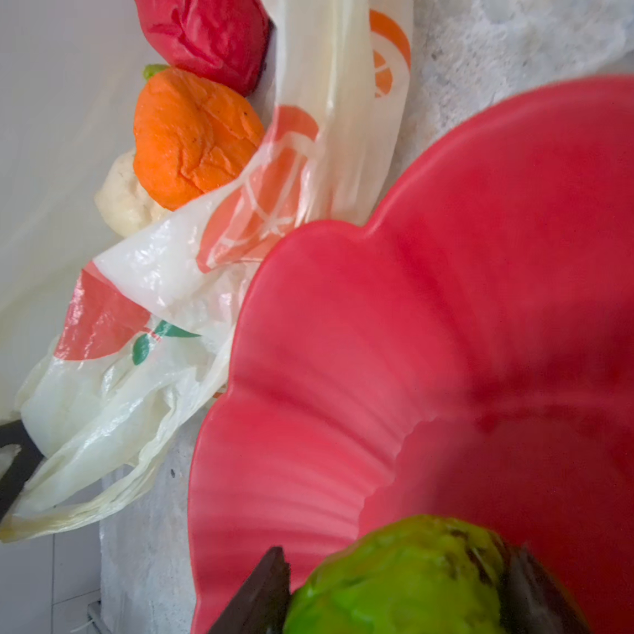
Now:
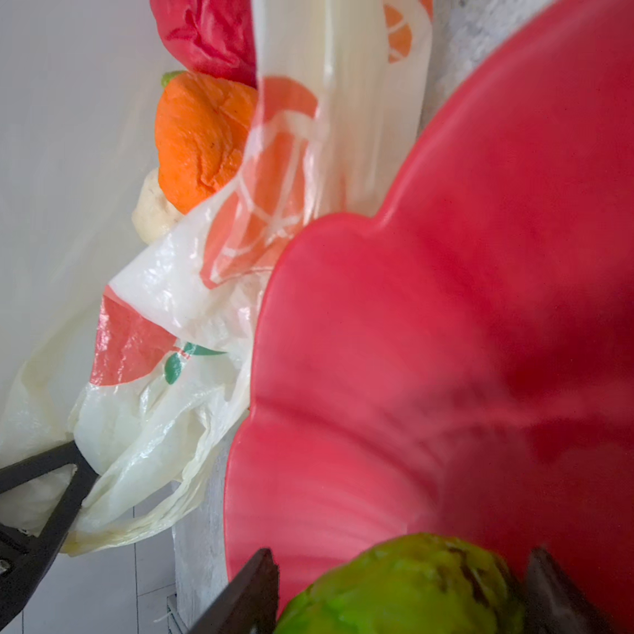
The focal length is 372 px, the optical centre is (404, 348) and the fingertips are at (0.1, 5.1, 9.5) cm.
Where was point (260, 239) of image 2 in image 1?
[256, 233]
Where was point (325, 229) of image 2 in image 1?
[316, 232]
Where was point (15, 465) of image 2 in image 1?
out of view
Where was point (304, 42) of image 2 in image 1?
[314, 80]
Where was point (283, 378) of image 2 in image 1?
[262, 360]
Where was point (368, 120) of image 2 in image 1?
[356, 144]
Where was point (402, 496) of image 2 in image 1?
[367, 476]
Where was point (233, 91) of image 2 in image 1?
[216, 92]
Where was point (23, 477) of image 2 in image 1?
out of view
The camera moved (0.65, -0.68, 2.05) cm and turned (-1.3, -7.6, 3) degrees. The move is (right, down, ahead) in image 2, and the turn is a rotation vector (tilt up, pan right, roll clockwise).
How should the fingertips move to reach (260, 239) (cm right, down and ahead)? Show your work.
Match in image 1: (256, 233)
Lens distortion: small
Without the rotation = (256, 233) rotated by (1.3, 7.6, -3) degrees = (304, 235)
Disparity in x = 304 - 260 = 44 px
Pixels from centre = 304 - 404 = -100 px
Depth = (focal length × move right - pixels from centre × move ahead) / disparity = (372 × 0.65 - (-100) × 2.05) / 44 = (241.8 - (-205)) / 44 = 446.8 / 44 = 10.2 cm
Right of the camera ≈ -3.9 cm
Down from the camera ≈ -2.8 cm
From the fingertips = (right, down, depth) - fingertips = (-3.9, -2.8, 10.2) - (0.1, 5.1, 9.5) = (-4.0, -7.9, 0.7) cm
Would closing now pinch that exact spot? no
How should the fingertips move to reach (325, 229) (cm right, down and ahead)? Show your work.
Match in image 1: (316, 232)
Lens distortion: small
Without the rotation = (316, 232) rotated by (1.3, 7.6, -3) degrees = (360, 229)
Disparity in x = 360 - 325 = 35 px
Pixels from centre = 360 - 404 = -44 px
Depth = (focal length × move right - pixels from centre × move ahead) / disparity = (372 × 0.65 - (-44) × 2.05) / 35 = (241.8 - (-90.2)) / 35 = 332 / 35 = 9.5 cm
Right of the camera ≈ -2.0 cm
Down from the camera ≈ -2.8 cm
From the fingertips = (right, down, depth) - fingertips = (-2.0, -2.8, 9.5) - (0.1, 5.1, 9.5) = (-2.1, -7.9, 0.0) cm
Would closing now pinch that exact spot? no
